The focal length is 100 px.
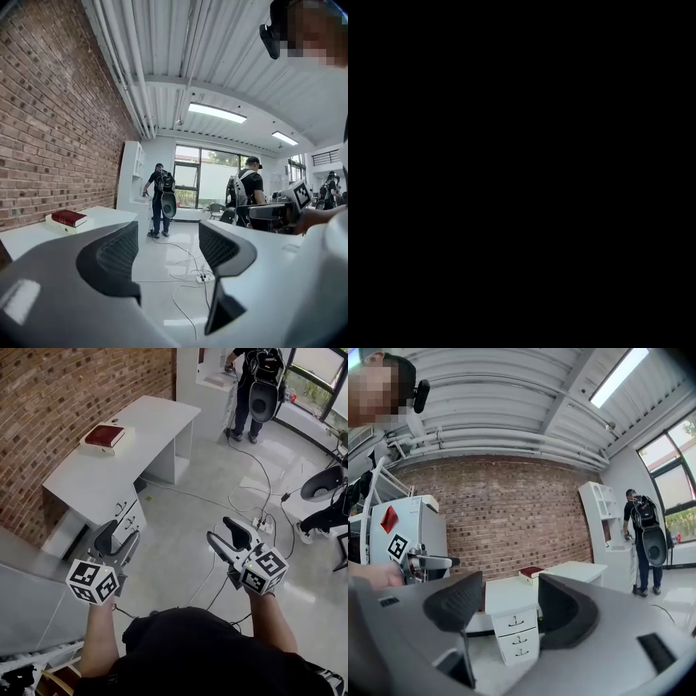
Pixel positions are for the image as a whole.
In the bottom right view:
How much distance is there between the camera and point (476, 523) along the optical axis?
1.134 m

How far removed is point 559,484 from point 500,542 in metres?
1.400

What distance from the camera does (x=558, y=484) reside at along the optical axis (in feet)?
5.611

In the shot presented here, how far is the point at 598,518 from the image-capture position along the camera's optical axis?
146.7 centimetres

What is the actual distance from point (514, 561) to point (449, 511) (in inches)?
39.79

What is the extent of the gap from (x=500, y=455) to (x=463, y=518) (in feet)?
3.816

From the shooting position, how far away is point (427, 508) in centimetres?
57.1

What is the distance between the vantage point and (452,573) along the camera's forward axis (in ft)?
3.014

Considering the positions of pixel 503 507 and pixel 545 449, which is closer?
pixel 503 507

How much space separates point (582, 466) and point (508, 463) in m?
1.866

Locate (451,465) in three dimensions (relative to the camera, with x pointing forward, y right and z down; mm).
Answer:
(1176, -1022, -850)

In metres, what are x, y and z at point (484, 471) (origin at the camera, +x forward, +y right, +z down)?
(1.321, -0.530, -0.737)

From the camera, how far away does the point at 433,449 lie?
0.906 metres

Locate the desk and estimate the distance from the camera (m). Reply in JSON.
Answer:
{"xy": [508, 596], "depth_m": 0.685}

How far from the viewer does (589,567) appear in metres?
0.997

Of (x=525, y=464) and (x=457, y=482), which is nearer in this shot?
(x=457, y=482)

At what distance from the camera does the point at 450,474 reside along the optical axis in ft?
3.759

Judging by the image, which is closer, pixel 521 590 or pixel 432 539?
pixel 432 539
